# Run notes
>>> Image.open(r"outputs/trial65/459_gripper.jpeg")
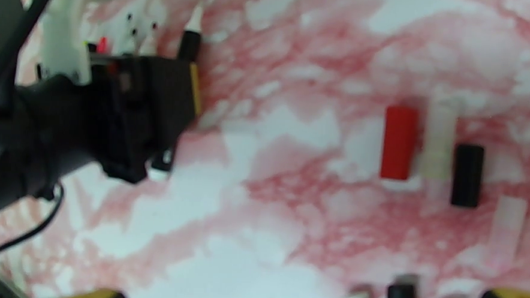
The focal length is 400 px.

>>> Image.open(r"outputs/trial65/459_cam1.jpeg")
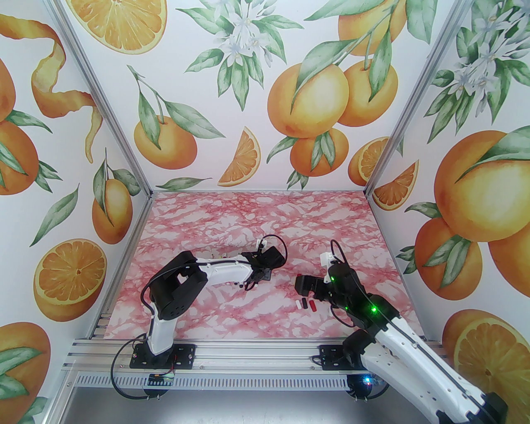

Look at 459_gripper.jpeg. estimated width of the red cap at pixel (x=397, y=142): 18 mm
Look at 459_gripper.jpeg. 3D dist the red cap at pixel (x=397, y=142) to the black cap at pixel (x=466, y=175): 40 mm
